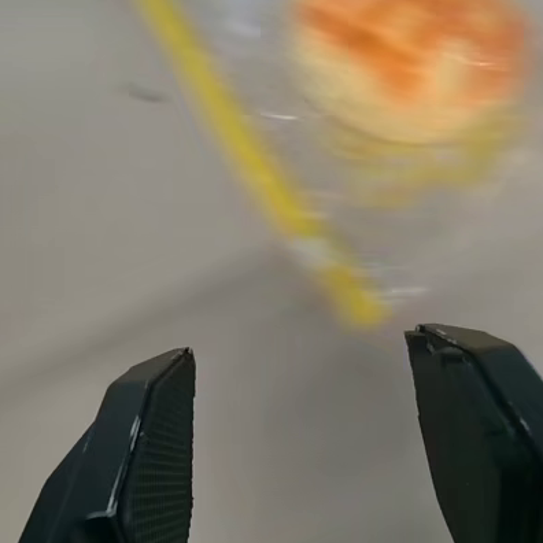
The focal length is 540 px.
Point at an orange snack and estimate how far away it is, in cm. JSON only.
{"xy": [412, 62], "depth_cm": 20.3}
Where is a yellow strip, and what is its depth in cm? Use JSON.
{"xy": [357, 299], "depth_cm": 15.9}
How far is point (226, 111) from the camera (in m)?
0.19
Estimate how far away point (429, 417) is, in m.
0.09
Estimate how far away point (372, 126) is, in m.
0.19
